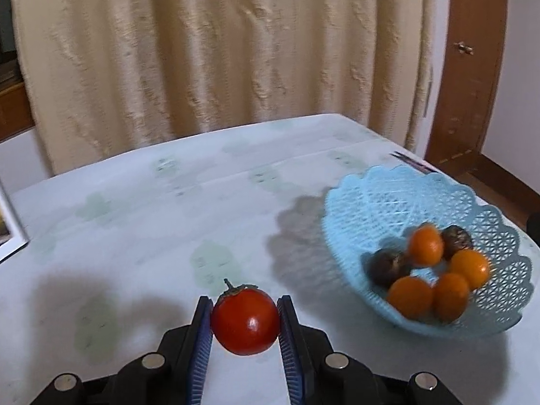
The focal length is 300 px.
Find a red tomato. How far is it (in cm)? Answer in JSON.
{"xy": [246, 318], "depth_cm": 10.2}
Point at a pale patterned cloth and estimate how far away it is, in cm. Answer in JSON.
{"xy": [157, 27], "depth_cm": 52.8}
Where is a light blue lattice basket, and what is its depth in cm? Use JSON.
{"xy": [374, 209], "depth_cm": 29.8}
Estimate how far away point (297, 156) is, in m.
0.430
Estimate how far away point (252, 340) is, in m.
0.101
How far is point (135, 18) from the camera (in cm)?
49.1
